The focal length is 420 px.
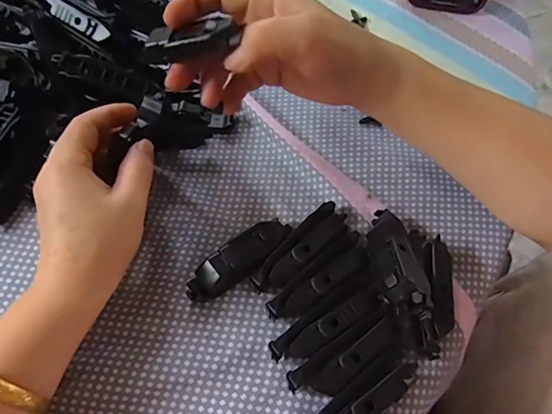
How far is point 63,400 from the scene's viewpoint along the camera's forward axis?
0.242 m

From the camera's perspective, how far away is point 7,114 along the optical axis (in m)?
0.301

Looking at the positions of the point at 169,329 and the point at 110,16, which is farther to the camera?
the point at 110,16

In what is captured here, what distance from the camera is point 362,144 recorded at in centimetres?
33.2

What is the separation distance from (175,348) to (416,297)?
14.7 centimetres

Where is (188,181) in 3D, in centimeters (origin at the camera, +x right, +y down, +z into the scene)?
(-6.5, -1.9, 31.2)

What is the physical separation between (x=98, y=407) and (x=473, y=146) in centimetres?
27.9

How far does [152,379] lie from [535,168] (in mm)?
268

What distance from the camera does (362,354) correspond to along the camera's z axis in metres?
0.243

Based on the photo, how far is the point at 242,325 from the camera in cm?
26.6

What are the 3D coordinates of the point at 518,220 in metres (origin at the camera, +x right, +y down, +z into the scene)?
(0.165, 0.009, 0.286)

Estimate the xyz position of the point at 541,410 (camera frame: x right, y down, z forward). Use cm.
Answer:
(22.9, 17.5, 36.2)

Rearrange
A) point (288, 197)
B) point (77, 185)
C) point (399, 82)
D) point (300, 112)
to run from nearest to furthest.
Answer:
point (77, 185) → point (399, 82) → point (288, 197) → point (300, 112)

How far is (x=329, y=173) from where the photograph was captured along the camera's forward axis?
0.312 meters

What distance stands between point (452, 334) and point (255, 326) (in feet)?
0.418

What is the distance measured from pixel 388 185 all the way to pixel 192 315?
17.0 centimetres

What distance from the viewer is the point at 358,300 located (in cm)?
25.6

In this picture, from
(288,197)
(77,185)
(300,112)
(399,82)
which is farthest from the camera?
(300,112)

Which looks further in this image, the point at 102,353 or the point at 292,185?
the point at 292,185

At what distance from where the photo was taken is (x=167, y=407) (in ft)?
0.803

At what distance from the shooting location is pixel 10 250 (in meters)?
0.283

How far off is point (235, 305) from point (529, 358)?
0.926 feet

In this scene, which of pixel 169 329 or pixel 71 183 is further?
pixel 169 329
